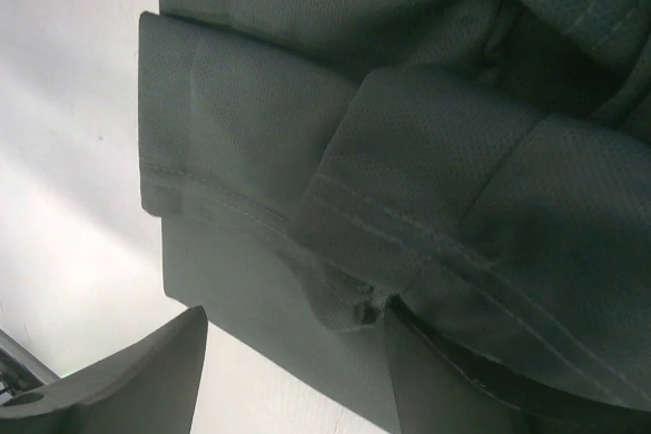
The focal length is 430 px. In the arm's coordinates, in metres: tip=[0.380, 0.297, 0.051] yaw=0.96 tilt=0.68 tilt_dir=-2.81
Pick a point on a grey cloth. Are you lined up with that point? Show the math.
Grey cloth: pixel (345, 155)
Where the gripper would land if lowered straight down: (322, 287)
Offset right in the image ≈ 0.011 m
Offset up in the image ≈ 0.054 m
Image right, in the arm's axes = (cos(yaw), sin(yaw)) = (cos(0.96), sin(0.96)) = (0.574, 0.819)
Image up, in the arm's axes = (-sin(yaw), cos(yaw)) = (-0.819, 0.574)
Move = offset right × image right + offset up × image up = 0.011 × (0.574, 0.819) + 0.054 × (-0.819, 0.574) = (-0.038, 0.040) m
New position = tip + move = (0.380, 0.297) + (-0.038, 0.040) = (0.342, 0.337) m
Distance to move = √((-0.038)² + 0.040²) = 0.055 m
Lined up (within 0.02 m)? 0.055 ≥ 0.02, so no
